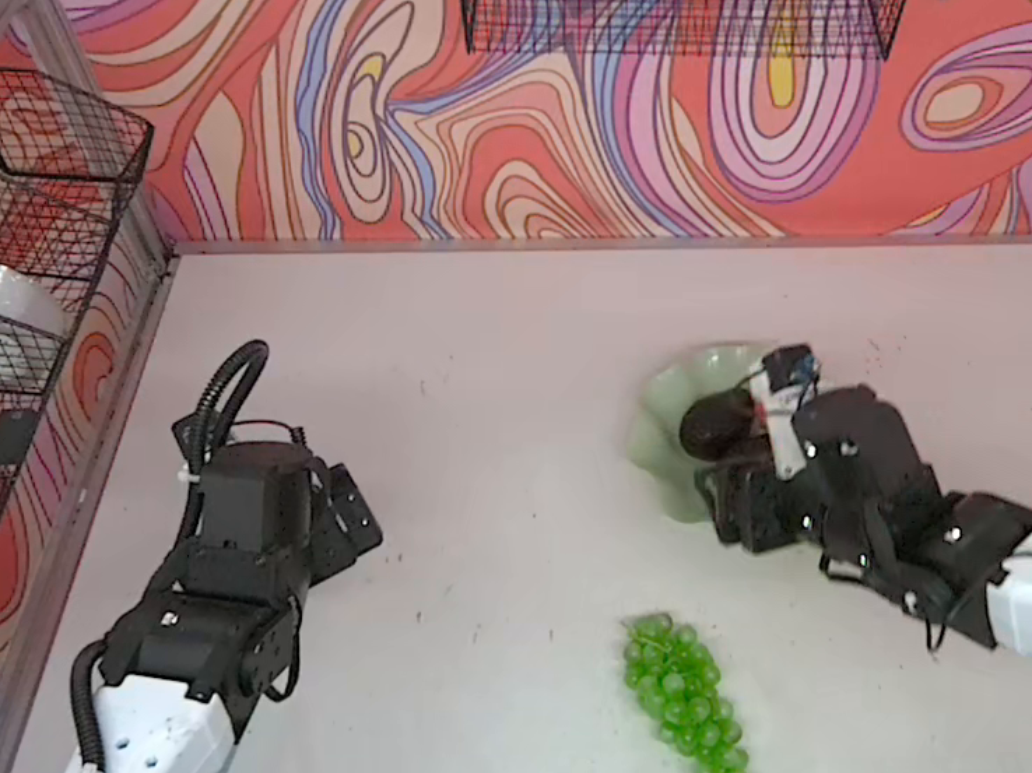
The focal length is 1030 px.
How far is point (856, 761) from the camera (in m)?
0.86
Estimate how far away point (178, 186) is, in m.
1.20
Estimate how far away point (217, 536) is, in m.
0.60
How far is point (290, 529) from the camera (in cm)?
62.5
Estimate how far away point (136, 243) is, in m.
1.22
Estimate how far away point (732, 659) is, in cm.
91.1
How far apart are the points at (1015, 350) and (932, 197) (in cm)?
21.6
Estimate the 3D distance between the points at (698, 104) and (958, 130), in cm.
30.2
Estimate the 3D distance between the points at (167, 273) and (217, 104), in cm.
23.4
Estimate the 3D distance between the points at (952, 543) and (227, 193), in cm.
93.5
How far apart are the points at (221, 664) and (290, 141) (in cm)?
76.3
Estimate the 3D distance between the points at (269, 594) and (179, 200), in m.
0.76
